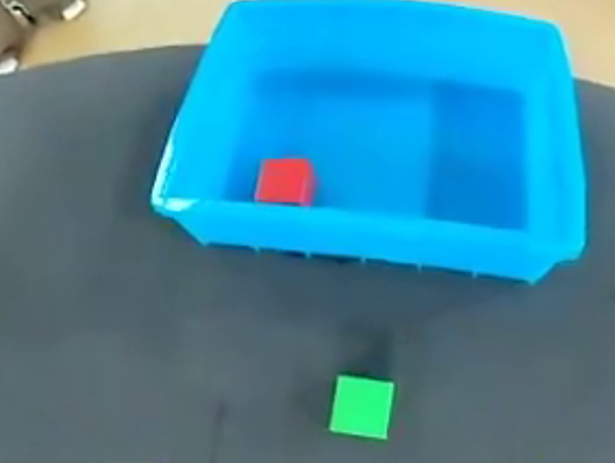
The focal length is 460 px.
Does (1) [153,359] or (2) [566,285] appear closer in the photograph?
(2) [566,285]

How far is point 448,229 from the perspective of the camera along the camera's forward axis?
208mm

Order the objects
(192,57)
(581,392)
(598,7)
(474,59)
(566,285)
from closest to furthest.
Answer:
1. (581,392)
2. (566,285)
3. (474,59)
4. (192,57)
5. (598,7)

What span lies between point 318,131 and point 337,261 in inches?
3.86

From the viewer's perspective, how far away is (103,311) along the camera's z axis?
299 mm

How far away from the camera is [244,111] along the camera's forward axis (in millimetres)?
335

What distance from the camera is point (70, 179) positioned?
1.152 ft

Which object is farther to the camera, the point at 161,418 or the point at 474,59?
the point at 474,59

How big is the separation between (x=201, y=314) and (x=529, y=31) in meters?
0.28

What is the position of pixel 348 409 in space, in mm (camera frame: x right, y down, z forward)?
(20, 91, 224)

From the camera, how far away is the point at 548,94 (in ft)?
0.83

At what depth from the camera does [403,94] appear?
0.32 meters

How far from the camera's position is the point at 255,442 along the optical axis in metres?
0.25

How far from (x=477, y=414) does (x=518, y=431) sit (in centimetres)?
2.8

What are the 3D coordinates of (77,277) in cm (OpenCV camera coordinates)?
(-17.3, 2.7, 31.3)

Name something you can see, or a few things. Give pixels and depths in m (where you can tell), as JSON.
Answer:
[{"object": "green cube", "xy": [361, 407], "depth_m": 0.223}, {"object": "red cube", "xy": [287, 183], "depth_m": 0.277}, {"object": "box", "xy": [366, 240]}]

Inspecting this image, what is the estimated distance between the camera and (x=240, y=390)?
0.26 metres

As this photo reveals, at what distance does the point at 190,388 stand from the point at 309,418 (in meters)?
0.08
